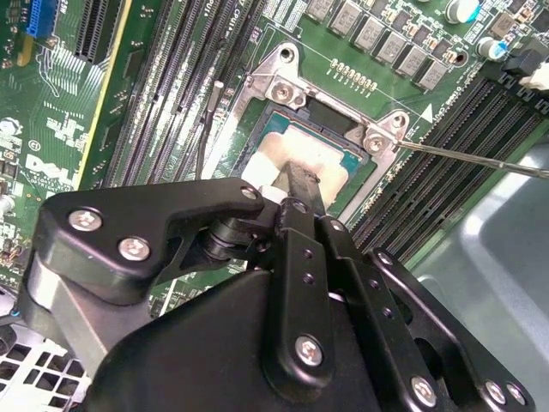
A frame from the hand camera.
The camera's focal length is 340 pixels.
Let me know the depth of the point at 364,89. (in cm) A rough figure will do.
14 cm
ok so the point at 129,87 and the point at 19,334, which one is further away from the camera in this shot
The point at 19,334
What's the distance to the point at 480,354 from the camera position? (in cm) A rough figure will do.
9 cm
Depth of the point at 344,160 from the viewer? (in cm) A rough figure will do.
15 cm
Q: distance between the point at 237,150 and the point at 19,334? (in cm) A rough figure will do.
22 cm
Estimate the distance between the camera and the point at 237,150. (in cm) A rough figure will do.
16 cm
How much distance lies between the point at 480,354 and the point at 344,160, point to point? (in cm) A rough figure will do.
9 cm
